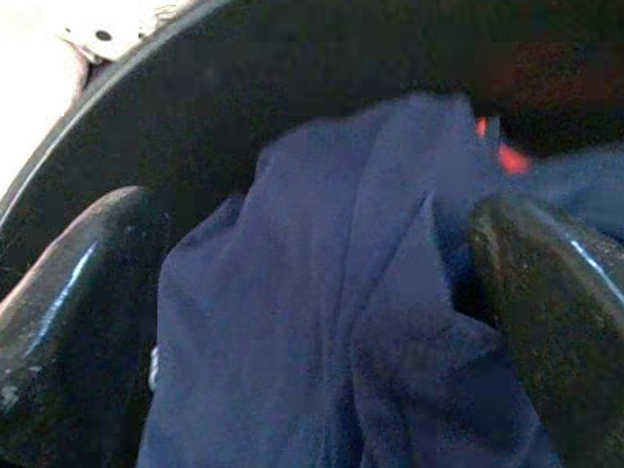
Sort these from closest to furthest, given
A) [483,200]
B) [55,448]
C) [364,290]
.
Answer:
[55,448] → [483,200] → [364,290]

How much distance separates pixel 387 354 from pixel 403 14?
0.12 meters

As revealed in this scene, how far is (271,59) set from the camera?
0.18 meters

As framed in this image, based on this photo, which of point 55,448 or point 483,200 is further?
point 483,200

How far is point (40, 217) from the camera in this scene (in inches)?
7.41

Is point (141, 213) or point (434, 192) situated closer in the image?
point (141, 213)

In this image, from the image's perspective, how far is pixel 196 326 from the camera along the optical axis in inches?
7.23

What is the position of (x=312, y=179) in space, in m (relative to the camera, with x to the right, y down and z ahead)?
(0.000, -0.021, 0.185)

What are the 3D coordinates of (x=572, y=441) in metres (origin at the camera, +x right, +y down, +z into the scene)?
(0.039, 0.032, 0.073)

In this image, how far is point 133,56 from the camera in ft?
0.57

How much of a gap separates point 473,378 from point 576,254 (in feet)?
0.14

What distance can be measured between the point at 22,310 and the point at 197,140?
0.15m

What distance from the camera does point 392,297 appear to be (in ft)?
0.41

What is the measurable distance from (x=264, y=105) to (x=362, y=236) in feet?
0.27

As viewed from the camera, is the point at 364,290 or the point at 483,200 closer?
the point at 483,200

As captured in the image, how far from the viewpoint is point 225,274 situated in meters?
0.19

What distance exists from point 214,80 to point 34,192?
0.280 feet

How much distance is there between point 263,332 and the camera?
16.8 cm

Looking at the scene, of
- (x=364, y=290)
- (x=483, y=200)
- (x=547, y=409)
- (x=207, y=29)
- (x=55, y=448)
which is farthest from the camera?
(x=207, y=29)

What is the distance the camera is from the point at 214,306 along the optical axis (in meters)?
0.18

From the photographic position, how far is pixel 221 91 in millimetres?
191

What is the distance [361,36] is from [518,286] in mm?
128

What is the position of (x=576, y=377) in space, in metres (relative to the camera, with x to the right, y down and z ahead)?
(0.040, 0.022, 0.072)
